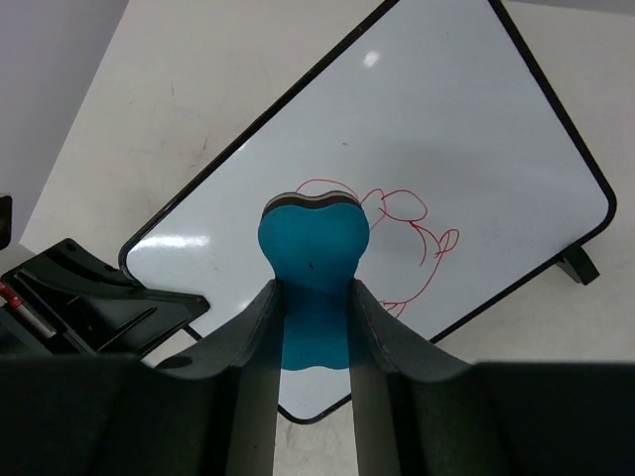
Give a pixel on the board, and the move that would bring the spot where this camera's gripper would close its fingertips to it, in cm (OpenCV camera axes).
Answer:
(466, 130), offset (10.0, -9.2, 10.6)

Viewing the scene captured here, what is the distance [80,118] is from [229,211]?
0.466 meters

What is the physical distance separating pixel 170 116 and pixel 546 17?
1.419 ft

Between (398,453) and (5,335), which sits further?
(5,335)

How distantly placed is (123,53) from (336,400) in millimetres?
569

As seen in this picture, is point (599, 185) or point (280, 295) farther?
point (599, 185)

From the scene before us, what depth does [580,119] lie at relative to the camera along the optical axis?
321 mm

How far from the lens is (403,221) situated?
275mm

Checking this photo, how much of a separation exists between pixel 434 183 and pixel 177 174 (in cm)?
33.8

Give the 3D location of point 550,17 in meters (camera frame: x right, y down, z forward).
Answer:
(0.210, -0.205, 0.348)

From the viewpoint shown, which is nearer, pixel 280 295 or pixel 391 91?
pixel 280 295

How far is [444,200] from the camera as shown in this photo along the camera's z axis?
271 millimetres

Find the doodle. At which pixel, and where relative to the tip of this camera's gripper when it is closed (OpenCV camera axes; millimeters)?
[412,239], offset (69, -20, 130)

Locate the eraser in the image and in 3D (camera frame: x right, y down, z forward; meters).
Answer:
(315, 253), at (-0.001, 0.004, 0.136)

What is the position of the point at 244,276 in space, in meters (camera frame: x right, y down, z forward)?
(-0.054, 0.024, 0.285)

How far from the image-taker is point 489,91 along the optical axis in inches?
9.76

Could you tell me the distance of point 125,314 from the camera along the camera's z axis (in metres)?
0.278

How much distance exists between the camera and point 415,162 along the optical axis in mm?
261

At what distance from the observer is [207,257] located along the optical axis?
279 mm

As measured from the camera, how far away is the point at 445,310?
29.9 cm
